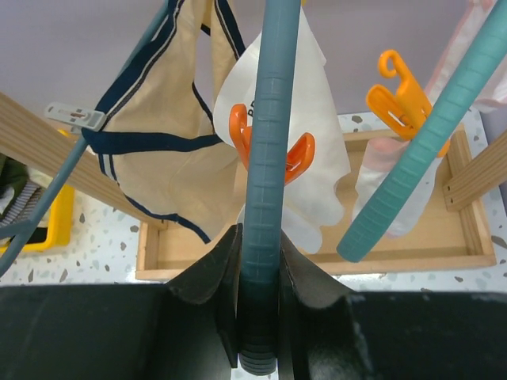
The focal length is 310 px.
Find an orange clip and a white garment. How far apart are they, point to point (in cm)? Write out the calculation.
Orange clip: at (405, 110), depth ~ 16.3 cm
White garment: at (492, 98), depth ~ 20.3 cm
Offset in the image plane ~ 7.9 cm
Depth offset = 20.3 - 16.3 = 4.0 cm
Straight-line distance = sqrt(offset in the image plane**2 + depth offset**2) = sqrt(7.9**2 + 4.0**2) = 8.9 cm
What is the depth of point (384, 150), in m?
0.185
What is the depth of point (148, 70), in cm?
21.1
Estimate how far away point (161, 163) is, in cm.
23.2
